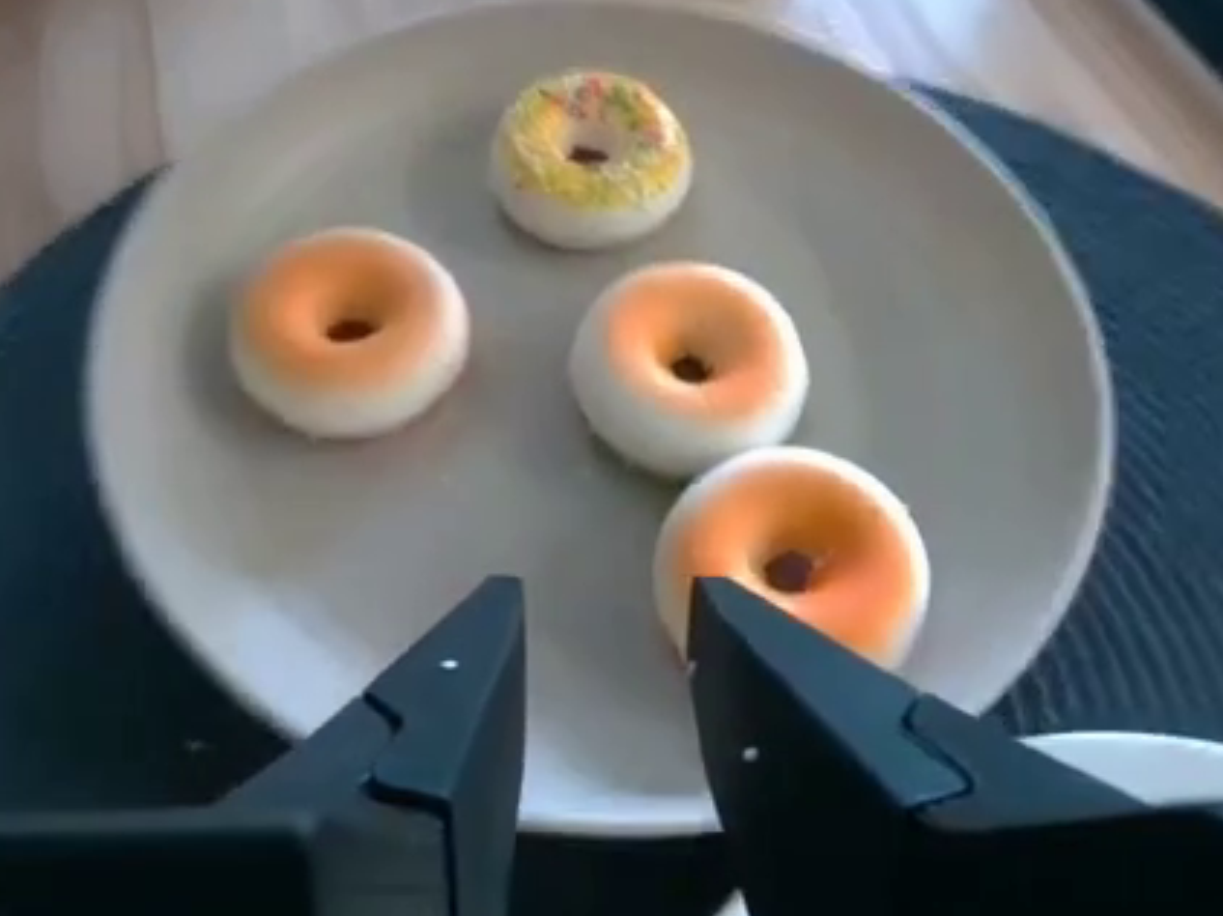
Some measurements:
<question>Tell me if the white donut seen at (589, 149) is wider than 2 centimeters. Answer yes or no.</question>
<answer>Yes</answer>
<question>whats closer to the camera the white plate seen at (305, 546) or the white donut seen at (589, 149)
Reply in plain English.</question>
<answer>The white plate, I think.</answer>
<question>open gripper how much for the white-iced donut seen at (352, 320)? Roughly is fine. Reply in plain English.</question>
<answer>Approximately 5 centimeters.</answer>
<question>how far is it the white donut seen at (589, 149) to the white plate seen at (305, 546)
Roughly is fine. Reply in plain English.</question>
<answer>12 centimeters or so.</answer>
